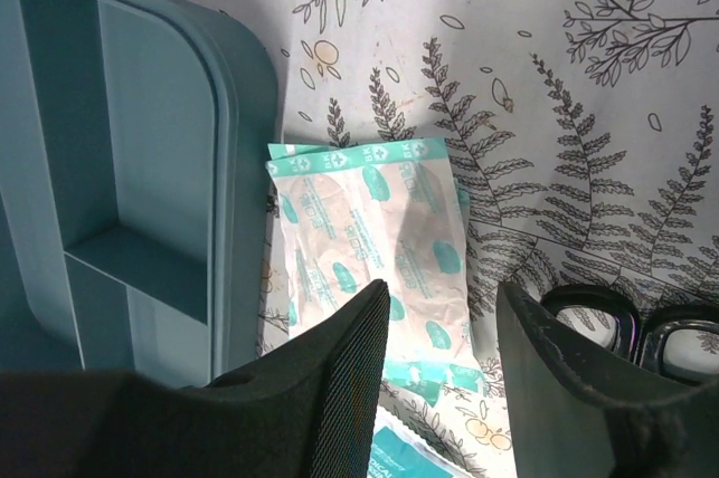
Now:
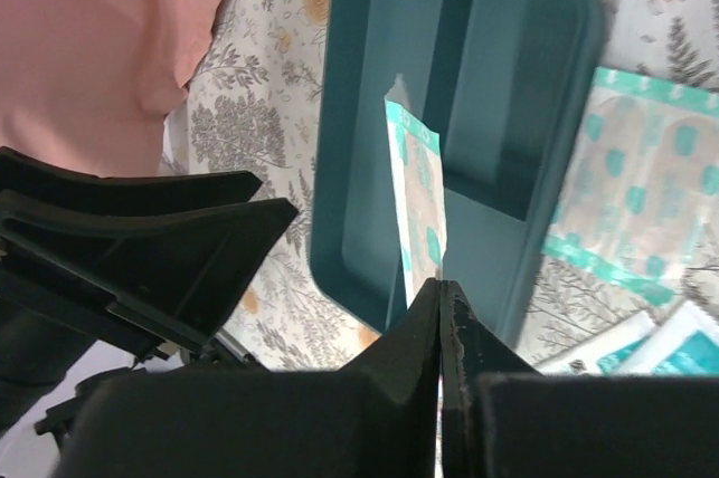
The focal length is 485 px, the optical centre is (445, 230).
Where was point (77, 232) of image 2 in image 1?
out of view
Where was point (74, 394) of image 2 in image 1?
out of view
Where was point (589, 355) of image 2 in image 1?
hidden
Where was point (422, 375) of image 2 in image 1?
on the gripper
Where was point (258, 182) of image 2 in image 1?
out of view
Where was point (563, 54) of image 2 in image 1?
[211, 112]
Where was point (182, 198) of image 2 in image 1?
out of view
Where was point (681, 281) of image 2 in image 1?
hidden
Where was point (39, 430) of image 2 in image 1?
out of view
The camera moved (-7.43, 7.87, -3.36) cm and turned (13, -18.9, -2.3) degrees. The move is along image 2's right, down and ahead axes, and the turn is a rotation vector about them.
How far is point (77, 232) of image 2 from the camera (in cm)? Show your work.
Same point in image 1: out of view, so can't triangulate
Depth ≈ 18.4 cm
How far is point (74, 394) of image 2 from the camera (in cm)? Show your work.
Same point in image 1: out of view, so can't triangulate
Depth ≈ 40.9 cm
